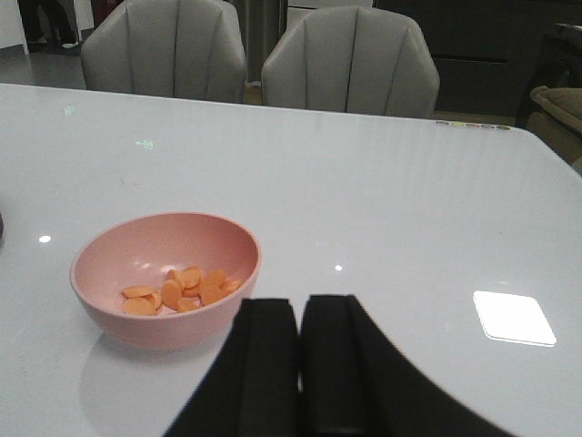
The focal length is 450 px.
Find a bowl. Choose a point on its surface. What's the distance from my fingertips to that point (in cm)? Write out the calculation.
Where the fingertips would meet: at (300, 331), depth ≈ 11.7 cm
Bowl: at (134, 252), depth ≈ 37.5 cm
Ahead = object depth − fingertip depth = 37.5 − 11.7 = 25.8 cm
Right of the fingertips ≈ -13.2 cm
Down from the fingertips ≈ 0.5 cm
Distance = √(ahead² + right² + down²) = √(25.8² + (-13.2)² + 0.5²) = 29.0 cm
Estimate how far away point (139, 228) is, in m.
0.38
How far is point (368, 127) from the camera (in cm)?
81.9
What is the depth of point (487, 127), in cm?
85.2
